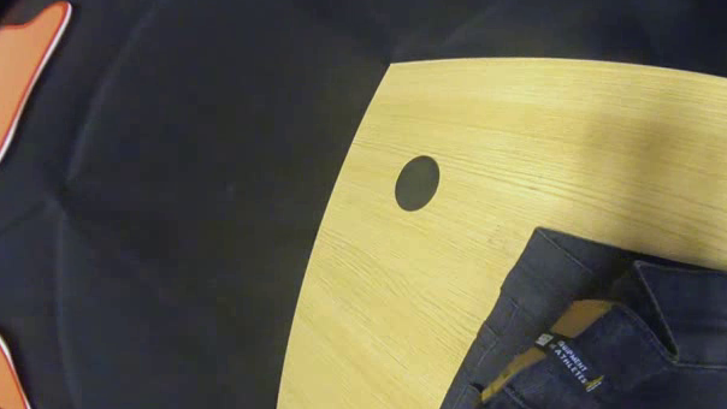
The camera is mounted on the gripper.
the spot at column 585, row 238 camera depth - 21.5 centimetres
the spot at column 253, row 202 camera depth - 41.5 centimetres
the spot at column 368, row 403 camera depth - 33.1 centimetres
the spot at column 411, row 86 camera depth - 43.1 centimetres
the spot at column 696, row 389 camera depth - 11.5 centimetres
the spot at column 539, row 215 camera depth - 24.9 centimetres
